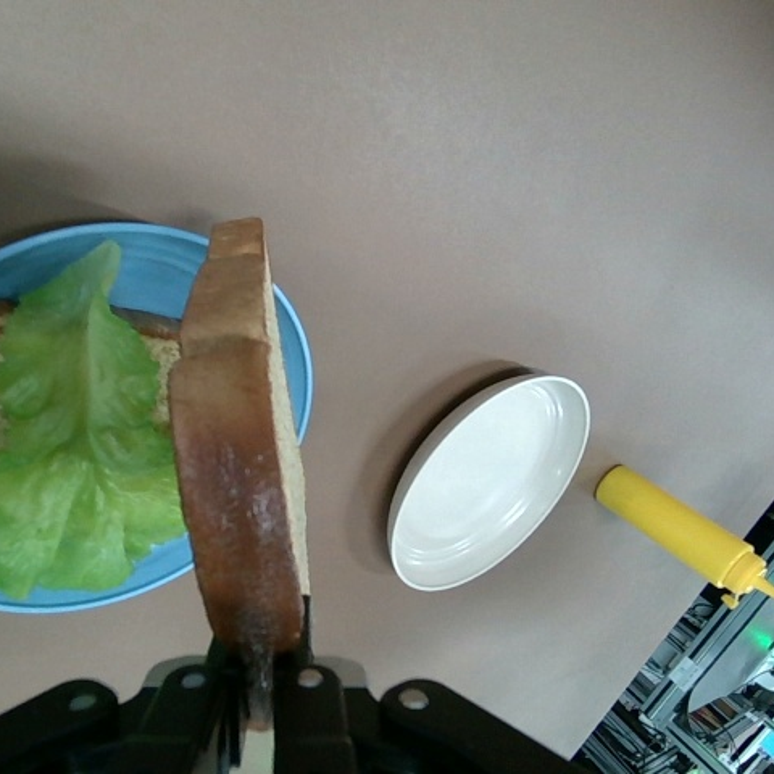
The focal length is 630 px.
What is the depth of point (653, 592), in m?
0.970
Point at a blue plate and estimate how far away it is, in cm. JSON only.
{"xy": [162, 262], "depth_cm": 26.8}
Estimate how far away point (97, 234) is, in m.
0.238
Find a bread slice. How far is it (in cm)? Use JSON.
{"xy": [237, 450], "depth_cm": 10.3}
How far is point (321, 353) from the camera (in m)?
0.352
